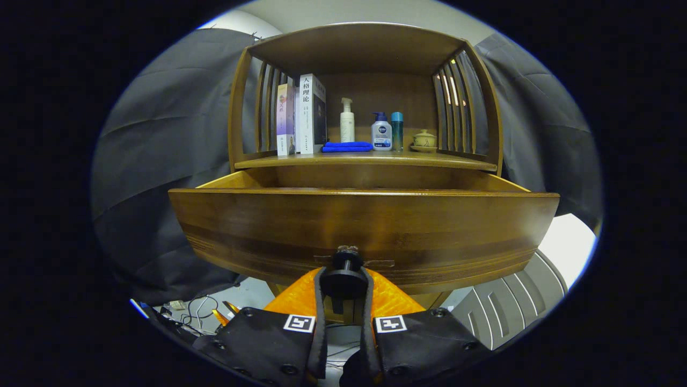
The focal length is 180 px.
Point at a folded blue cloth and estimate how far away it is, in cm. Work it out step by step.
Pixel: (346, 146)
Endpoints: (322, 147), (373, 147)
Span in pixels = 373 − 322 = 51 px
Physical span ≈ 13.5 cm
Distance = focal length × physical span / span in pixels = 180 × 13.5 / 51 = 47.6 cm
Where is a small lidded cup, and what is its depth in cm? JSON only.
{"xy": [424, 140], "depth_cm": 47.0}
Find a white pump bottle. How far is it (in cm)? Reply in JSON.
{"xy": [347, 121], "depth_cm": 47.2}
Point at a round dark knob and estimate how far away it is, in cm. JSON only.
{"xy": [344, 279], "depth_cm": 11.2}
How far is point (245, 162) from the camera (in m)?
0.335
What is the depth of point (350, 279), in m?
0.112
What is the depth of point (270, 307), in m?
0.074
